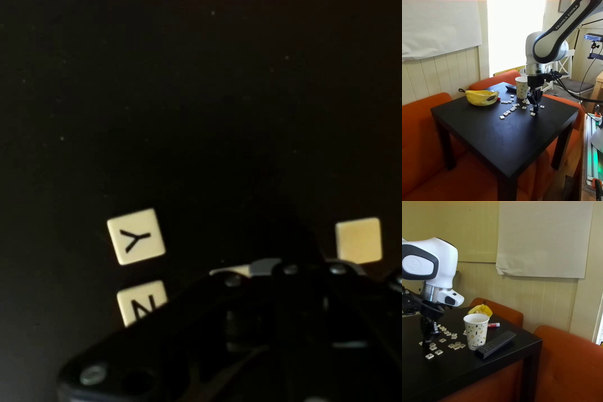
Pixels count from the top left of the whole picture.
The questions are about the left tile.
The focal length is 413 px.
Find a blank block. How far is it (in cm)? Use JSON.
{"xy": [358, 239], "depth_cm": 17.9}
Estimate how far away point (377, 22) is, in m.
0.168
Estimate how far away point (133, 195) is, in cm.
16.3
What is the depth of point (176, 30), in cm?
15.7
